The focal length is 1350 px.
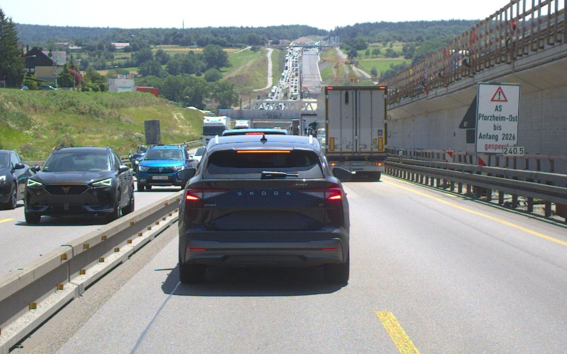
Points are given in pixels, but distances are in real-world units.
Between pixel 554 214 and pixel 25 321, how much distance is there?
63.4 feet

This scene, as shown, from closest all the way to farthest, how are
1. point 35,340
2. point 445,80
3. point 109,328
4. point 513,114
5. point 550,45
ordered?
1. point 35,340
2. point 109,328
3. point 513,114
4. point 550,45
5. point 445,80

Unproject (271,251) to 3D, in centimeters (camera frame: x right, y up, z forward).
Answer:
(-12, -73, 1335)

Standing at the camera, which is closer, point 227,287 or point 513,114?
point 227,287

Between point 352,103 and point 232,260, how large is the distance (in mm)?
43324

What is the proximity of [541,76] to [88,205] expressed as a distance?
917 inches

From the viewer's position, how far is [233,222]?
1349 centimetres

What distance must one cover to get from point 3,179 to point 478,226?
1349 cm

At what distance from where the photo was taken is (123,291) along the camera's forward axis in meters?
13.8

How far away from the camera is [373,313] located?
12.0 meters

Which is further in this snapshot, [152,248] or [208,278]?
[152,248]

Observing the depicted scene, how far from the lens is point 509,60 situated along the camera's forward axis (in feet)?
164

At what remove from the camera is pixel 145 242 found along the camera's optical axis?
1852cm

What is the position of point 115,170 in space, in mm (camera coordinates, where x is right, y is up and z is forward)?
(-3442, 143, 27696)

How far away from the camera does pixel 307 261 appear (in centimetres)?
1354

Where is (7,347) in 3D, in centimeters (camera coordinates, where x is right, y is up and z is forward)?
(-193, -119, 946)

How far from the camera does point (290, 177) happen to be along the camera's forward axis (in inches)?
526

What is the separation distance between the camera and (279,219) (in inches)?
531

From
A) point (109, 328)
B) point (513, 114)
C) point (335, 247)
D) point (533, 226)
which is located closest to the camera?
point (109, 328)

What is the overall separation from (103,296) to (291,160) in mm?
2334

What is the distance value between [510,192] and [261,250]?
21603 millimetres

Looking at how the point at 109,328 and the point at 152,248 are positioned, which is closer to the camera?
the point at 109,328

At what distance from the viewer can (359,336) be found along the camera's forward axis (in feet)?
34.9
